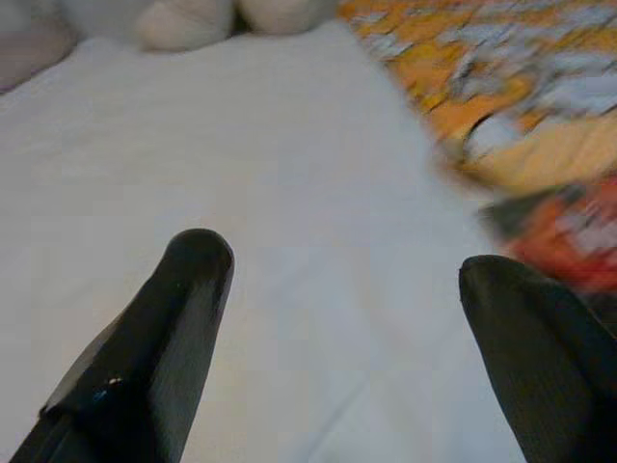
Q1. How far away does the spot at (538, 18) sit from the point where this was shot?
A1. 71.2 cm

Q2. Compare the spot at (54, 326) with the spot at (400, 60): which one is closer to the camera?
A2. the spot at (54, 326)

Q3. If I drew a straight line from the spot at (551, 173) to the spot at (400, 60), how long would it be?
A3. 38.7 cm

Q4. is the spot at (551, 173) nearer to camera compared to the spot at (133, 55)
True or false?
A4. true

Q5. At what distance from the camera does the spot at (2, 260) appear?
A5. 36.4 cm

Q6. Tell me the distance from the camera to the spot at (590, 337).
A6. 6.4 cm

